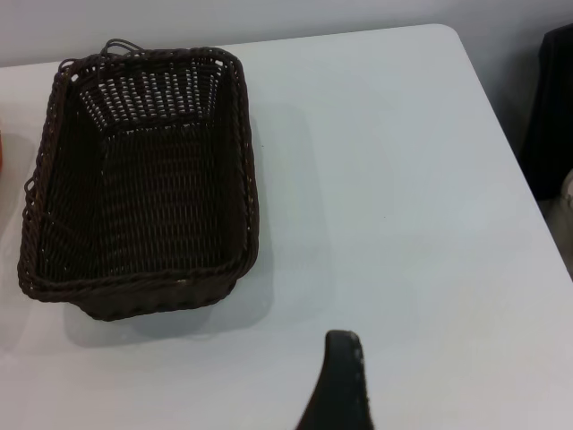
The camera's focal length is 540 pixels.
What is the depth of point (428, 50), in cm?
69.9
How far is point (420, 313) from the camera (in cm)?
50.2
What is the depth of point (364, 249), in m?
0.54
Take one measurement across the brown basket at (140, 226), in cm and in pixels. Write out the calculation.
Real span ≈ 20.2 cm
Edge pixels: (34, 172), (256, 193)
Apparent span = √((256 - 34)² + (193 - 172)²) = 223 px
